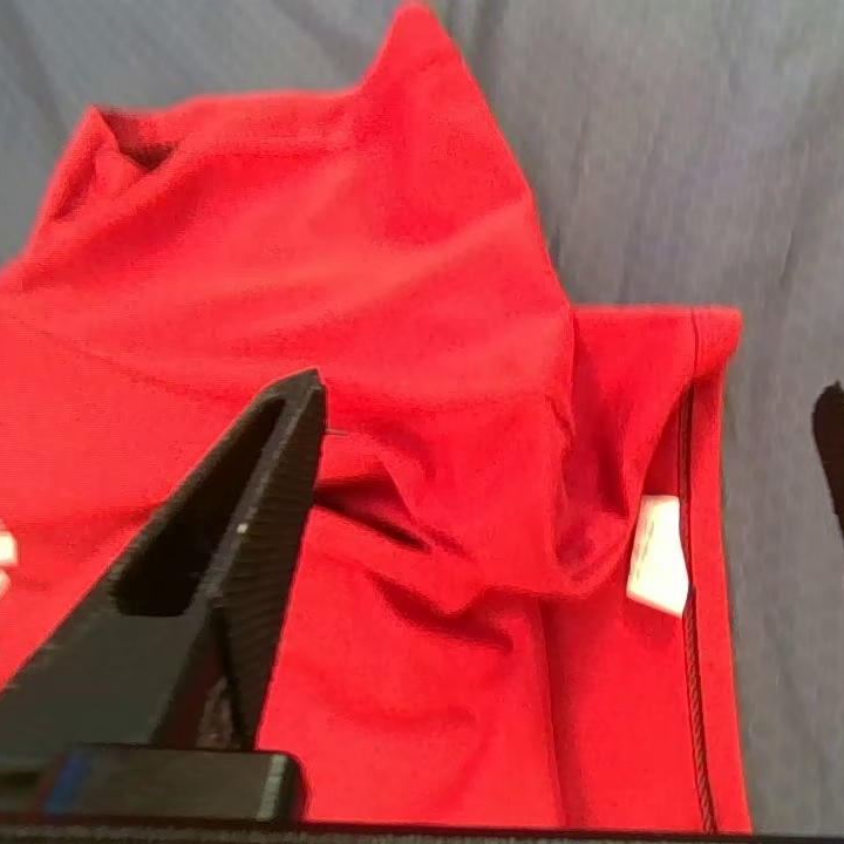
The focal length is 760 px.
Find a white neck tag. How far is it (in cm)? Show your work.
Location: (659, 571)
Edge pixels: (654, 609), (670, 496)
Apparent size = √((670 − 654)² + (609 − 496)²) = 114 px
Real size ≈ 3.0 cm
Depth = focal length × real size ÷ apparent size = 760 × 3.0 ÷ 114 = 20.0 cm
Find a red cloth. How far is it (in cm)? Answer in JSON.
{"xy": [410, 468], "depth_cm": 20.9}
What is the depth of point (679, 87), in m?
0.256
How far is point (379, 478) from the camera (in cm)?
21.6
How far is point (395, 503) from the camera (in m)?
0.216
